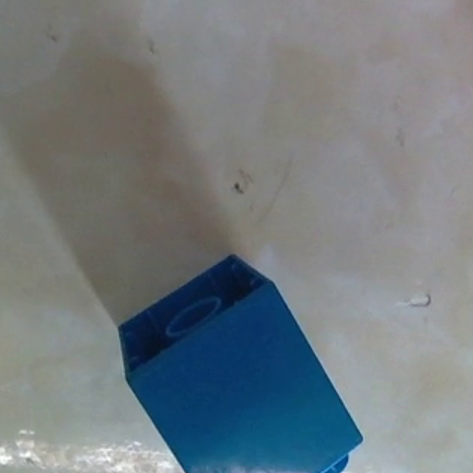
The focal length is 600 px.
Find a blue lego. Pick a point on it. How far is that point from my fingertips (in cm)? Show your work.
Where the fingertips would meet: pixel (258, 373), depth ≈ 9.4 cm
Blue lego: pixel (231, 384), depth ≈ 10.8 cm
Ahead = object depth − fingertip depth = 10.8 − 9.4 = 1.4 cm
Right of the fingertips ≈ -0.5 cm
Down from the fingertips ≈ 0.7 cm
Total distance = √(ahead² + right² + down²) = √(1.4² + (-0.5)² + 0.7²) = 1.6 cm
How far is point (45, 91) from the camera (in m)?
0.130
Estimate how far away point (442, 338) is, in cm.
15.6
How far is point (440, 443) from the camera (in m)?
0.157
